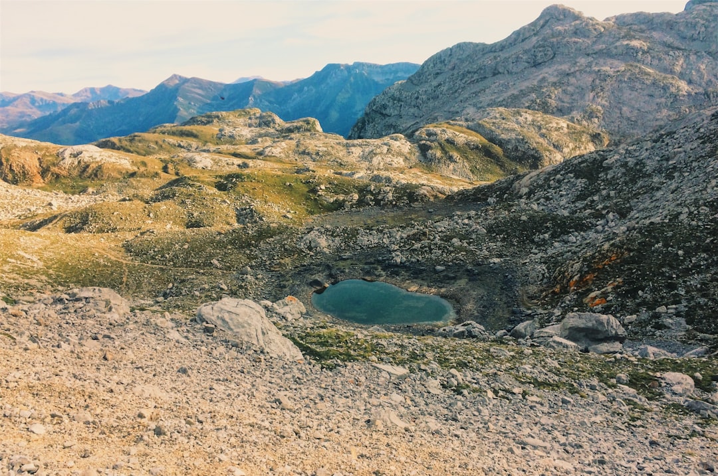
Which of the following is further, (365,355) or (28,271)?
(28,271)

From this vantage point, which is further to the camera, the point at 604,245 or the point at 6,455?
the point at 604,245

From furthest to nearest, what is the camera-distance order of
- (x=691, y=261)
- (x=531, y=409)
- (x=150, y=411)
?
(x=691, y=261)
(x=531, y=409)
(x=150, y=411)

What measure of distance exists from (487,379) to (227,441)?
15.6 meters

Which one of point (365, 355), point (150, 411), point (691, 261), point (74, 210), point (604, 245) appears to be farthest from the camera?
point (74, 210)

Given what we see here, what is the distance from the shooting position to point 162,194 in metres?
76.5

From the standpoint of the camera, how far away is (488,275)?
50062 millimetres

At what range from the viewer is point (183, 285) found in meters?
47.7

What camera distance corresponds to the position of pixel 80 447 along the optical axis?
43.7 ft

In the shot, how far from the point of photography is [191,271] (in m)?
51.2

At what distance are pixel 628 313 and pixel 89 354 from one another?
3761 centimetres

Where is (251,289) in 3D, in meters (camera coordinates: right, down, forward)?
(-13.16, 6.27, 49.22)

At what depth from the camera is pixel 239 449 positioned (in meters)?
15.1

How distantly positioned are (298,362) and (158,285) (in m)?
30.4

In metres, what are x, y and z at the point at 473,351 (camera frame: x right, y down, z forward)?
(8.09, 8.06, 28.48)

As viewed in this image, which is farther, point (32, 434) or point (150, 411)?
point (150, 411)

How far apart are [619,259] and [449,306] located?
17265 millimetres

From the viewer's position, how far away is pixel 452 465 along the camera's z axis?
53.4 ft

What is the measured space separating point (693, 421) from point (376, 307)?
29.8 metres

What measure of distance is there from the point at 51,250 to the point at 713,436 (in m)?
61.6

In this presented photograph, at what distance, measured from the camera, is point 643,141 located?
216 ft

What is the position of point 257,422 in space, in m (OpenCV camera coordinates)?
(-4.38, 7.98, 17.34)

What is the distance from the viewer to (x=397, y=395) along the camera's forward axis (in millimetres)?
22016
